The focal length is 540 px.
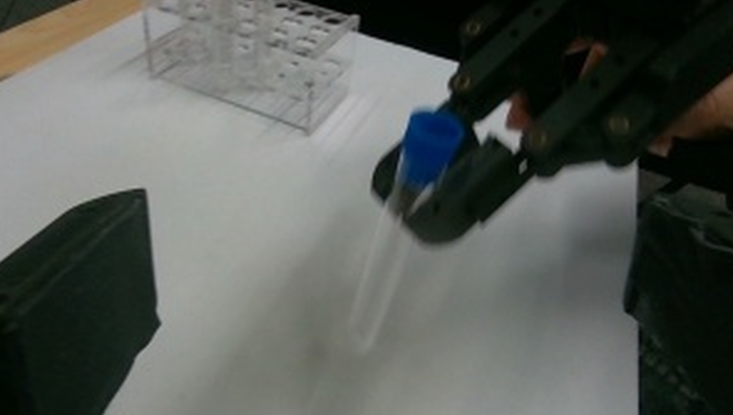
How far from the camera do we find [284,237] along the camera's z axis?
34.5 centimetres

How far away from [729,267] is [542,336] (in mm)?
261

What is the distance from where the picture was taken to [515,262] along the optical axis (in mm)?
360

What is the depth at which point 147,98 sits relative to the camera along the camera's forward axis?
17.03 inches

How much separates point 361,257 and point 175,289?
0.11 m

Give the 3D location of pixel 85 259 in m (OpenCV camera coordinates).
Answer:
(-0.038, 0.007, 0.071)

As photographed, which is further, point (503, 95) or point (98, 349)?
point (503, 95)

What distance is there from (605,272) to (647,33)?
9.18 inches

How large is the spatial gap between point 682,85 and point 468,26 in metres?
0.07

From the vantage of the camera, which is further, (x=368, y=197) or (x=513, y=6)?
(x=368, y=197)

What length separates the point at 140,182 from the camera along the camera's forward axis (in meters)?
0.36

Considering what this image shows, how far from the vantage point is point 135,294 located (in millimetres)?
85

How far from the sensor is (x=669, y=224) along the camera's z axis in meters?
0.08

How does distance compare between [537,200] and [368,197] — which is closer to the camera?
[368,197]

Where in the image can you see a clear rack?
[252,50]

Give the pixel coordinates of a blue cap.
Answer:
(431, 145)

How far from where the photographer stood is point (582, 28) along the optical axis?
193 millimetres

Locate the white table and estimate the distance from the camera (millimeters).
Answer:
(224, 272), 316 millimeters

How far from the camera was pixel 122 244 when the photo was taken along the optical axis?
80mm

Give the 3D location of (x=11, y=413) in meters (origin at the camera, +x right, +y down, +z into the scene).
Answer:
(-0.042, 0.025, 0.062)
